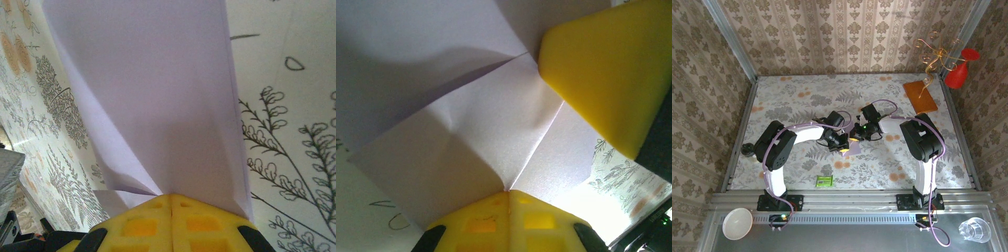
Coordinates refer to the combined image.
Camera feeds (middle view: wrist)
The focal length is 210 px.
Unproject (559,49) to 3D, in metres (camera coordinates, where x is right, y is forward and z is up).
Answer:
(0.015, 0.058, 0.022)

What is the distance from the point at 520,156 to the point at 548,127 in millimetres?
17

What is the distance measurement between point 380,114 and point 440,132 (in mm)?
17

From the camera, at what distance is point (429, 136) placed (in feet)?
0.199

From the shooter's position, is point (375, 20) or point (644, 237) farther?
point (644, 237)

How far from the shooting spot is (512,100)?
0.233 ft

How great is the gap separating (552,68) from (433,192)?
5.7 centimetres

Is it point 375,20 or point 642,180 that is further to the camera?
point 642,180

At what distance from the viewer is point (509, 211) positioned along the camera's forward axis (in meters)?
0.072

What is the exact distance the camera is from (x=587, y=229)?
60mm

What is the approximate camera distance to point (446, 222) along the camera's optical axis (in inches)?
2.60

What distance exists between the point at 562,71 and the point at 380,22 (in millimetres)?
46

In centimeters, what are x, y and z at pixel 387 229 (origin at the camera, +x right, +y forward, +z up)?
(-4.0, 6.8, -3.5)

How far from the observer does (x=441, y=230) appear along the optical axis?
0.061 m

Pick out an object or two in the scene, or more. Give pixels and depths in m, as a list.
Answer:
- sheet (483, 131): 0.070 m

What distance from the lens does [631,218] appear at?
0.274 meters

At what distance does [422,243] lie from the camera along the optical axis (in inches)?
2.18

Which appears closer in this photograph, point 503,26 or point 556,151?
point 503,26
